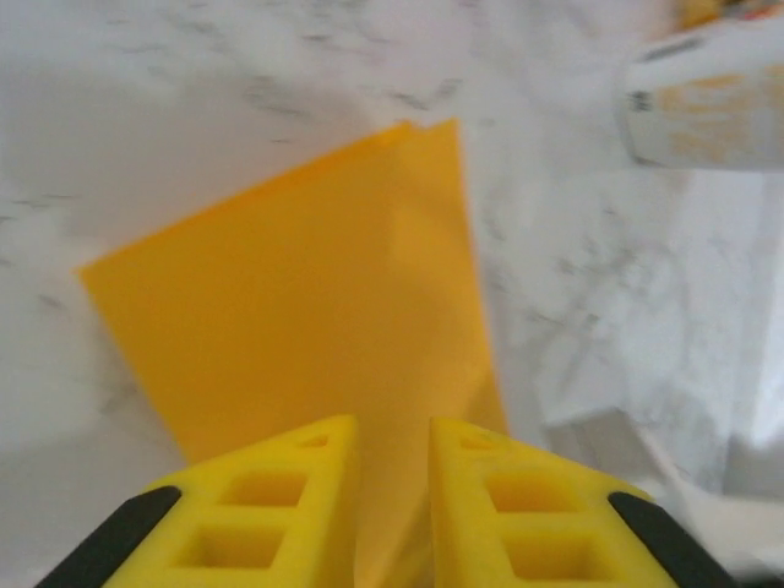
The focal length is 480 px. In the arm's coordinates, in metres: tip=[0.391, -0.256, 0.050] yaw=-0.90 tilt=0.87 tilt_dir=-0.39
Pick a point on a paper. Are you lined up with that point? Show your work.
Paper: pixel (308, 295)
Spot straight below the gripper: (291, 395)
Error right in the picture ≈ 0.006 m
Error up in the picture ≈ 0.025 m
Picture right, in the arm's axes = (cos(yaw), sin(yaw)) = (cos(-0.90), sin(-0.90)) = (0.622, -0.783)
Picture up, in the arm's axes = (-sin(yaw), cos(yaw)) = (0.783, 0.622)
Move = error right × picture right + error up × picture up = 0.006 × (0.622, -0.783) + 0.025 × (0.783, 0.622) = (0.023, 0.011) m
Goal = tip + move = (0.391, -0.256) + (0.023, 0.011) = (0.414, -0.245) m
Distance to move = √(0.023² + 0.011²) = 0.025 m
Lined up (within 0.02 m)? 0.025 ≥ 0.02, so no
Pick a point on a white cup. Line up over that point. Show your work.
White cup: pixel (711, 92)
Spot straight below the gripper: (291, 395)
Error right in the picture ≈ 0.185 m
Error up in the picture ≈ 0.101 m
Picture right, in the arm's axes = (cos(yaw), sin(yaw)) = (cos(-0.90), sin(-0.90)) = (0.622, -0.783)
Picture up, in the arm's axes = (-sin(yaw), cos(yaw)) = (0.783, 0.622)
Move = error right × picture right + error up × picture up = 0.185 × (0.622, -0.783) + 0.101 × (0.783, 0.622) = (0.194, -0.082) m
Goal = tip + move = (0.391, -0.256) + (0.194, -0.082) = (0.585, -0.338) m
Distance to move = √(0.194² + (-0.082)²) = 0.211 m
Lined up before moving (within 0.02 m)? 0.211 ≥ 0.02, so no
